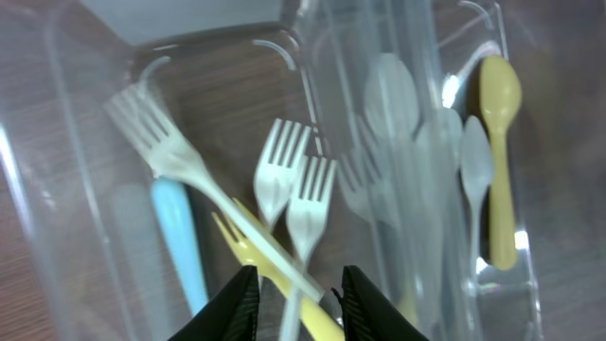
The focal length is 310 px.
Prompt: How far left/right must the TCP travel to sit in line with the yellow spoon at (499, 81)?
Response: 140 millimeters right.

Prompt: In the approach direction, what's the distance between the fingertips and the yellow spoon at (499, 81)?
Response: 152 millimeters.

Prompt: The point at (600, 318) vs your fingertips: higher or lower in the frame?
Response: Lower.

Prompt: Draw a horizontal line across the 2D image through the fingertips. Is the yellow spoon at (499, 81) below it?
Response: No.

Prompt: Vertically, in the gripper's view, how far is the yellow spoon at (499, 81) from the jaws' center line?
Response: 34 millimeters up.

